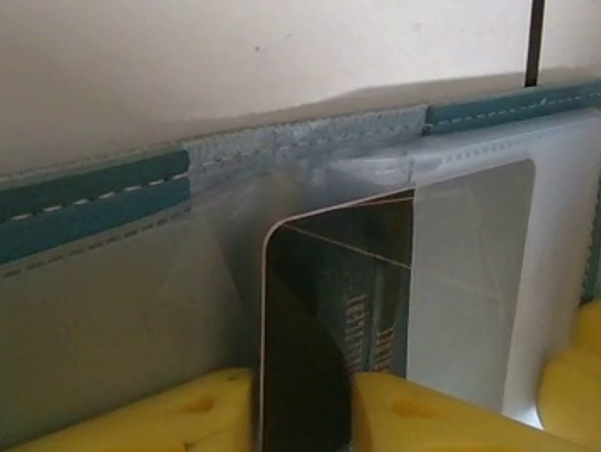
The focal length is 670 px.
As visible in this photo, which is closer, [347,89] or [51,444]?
[51,444]

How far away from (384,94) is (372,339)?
0.117ft

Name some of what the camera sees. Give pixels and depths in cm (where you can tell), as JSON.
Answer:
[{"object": "clear sleeves", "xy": [554, 225]}, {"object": "dark card", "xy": [333, 310], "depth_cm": 9.0}]

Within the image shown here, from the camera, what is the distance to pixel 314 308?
0.088 meters

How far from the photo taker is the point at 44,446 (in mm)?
72

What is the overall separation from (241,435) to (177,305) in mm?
17

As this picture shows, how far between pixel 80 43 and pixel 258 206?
0.029 m

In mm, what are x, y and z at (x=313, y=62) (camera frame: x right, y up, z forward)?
(2, 22, 89)

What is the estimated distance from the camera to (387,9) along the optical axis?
0.308 ft

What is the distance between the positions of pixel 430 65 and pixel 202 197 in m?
0.045

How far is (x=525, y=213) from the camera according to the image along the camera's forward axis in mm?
116

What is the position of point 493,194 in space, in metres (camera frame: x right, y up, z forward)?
(0.031, 0.005, 0.108)

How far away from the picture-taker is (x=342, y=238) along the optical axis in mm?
88

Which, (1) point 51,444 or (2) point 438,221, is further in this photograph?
(2) point 438,221

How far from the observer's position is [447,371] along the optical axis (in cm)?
11.2

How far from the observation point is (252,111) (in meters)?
0.085

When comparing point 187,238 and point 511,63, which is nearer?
point 187,238

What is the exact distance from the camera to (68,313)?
0.072 metres
